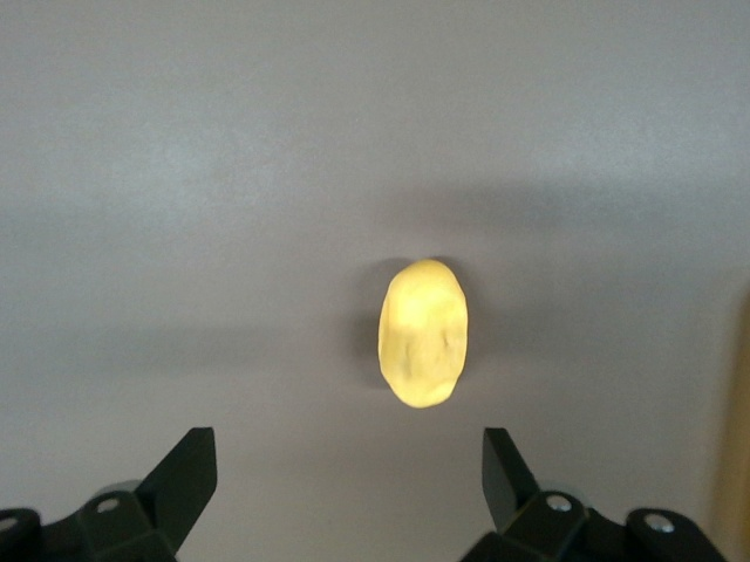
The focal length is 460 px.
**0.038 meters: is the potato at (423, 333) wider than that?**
yes

